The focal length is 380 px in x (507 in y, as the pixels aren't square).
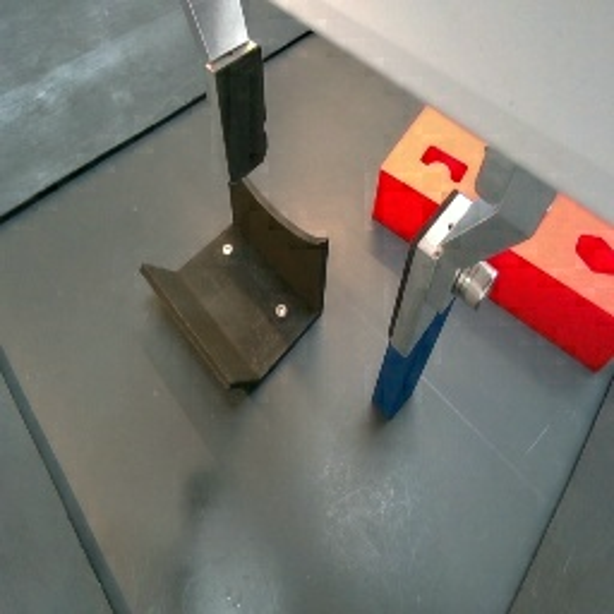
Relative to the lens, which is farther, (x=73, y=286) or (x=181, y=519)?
(x=73, y=286)

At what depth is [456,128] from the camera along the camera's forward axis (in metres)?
0.39

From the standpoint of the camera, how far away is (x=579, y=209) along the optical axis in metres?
0.34

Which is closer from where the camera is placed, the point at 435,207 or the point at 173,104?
the point at 435,207

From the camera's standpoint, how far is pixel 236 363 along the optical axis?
0.30m

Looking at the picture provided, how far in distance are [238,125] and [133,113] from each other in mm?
344

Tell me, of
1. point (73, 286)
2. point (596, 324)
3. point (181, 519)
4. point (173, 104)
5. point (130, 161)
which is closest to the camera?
point (181, 519)

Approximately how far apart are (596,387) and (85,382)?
43.0 cm

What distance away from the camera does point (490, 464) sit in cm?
28.5

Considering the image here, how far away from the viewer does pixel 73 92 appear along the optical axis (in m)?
0.41

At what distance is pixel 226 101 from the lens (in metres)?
0.16

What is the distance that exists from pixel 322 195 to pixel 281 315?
5.30 inches

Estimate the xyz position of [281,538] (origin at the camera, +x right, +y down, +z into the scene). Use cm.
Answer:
(-1.3, 12.2, 26.0)

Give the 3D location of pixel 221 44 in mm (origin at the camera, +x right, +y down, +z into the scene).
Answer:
(-31, -79, 149)

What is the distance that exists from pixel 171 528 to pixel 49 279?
224 mm

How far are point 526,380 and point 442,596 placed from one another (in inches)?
6.10

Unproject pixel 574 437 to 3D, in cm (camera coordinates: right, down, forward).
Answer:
(21.8, 7.8, 29.5)

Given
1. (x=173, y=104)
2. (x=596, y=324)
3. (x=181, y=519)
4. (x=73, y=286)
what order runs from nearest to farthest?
1. (x=181, y=519)
2. (x=596, y=324)
3. (x=73, y=286)
4. (x=173, y=104)

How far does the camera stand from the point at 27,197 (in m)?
0.39

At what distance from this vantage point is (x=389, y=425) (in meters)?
0.30

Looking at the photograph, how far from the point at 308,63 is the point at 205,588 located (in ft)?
1.63

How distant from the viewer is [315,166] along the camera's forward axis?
43.3 cm

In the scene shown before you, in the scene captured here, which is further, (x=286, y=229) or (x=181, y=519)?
(x=286, y=229)
